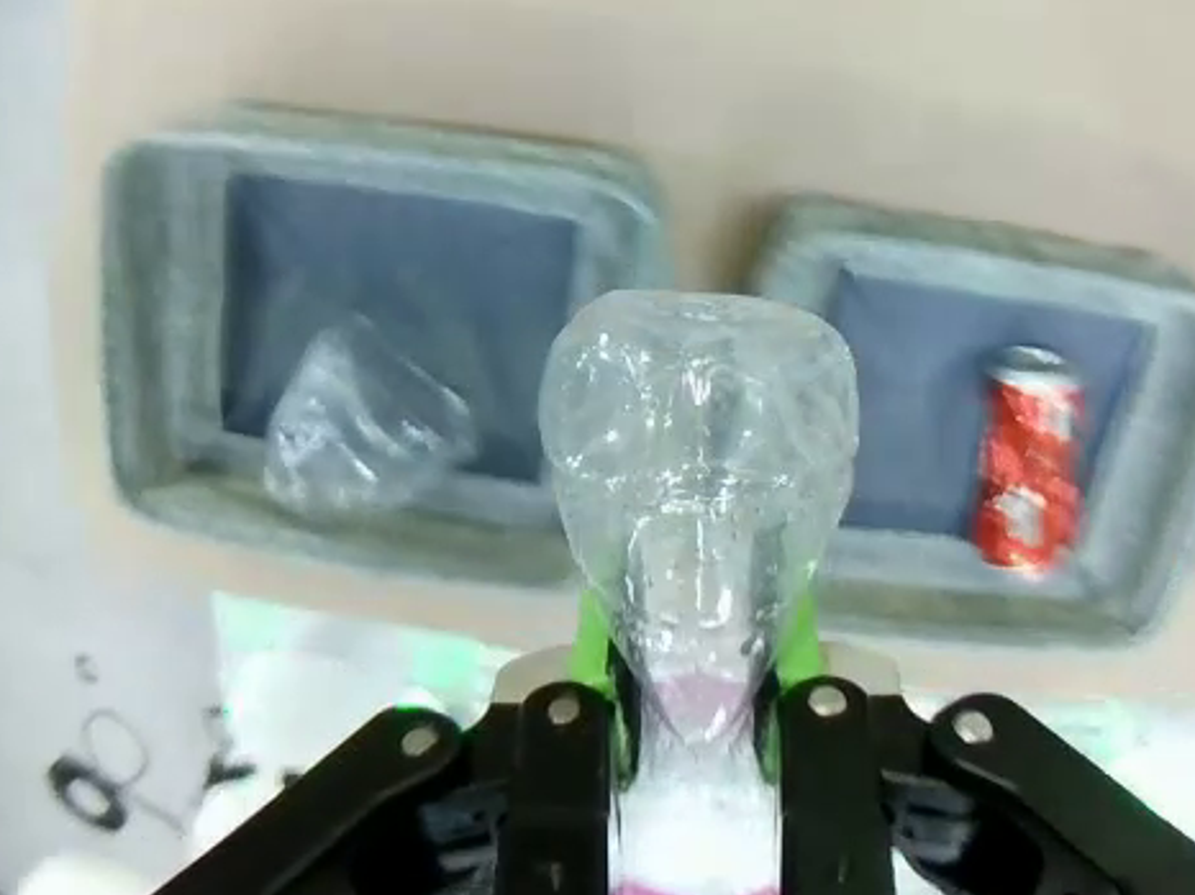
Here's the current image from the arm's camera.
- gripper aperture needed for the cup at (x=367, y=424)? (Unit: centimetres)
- Around 9 cm across.
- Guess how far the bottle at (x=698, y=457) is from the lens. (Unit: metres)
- It's 0.11 m away.
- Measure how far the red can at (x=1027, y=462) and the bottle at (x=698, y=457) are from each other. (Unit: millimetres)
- Around 428 mm, point to point.
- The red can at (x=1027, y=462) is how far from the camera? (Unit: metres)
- 0.49 m from the camera.
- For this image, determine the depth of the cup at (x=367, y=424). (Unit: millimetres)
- Its depth is about 483 mm.
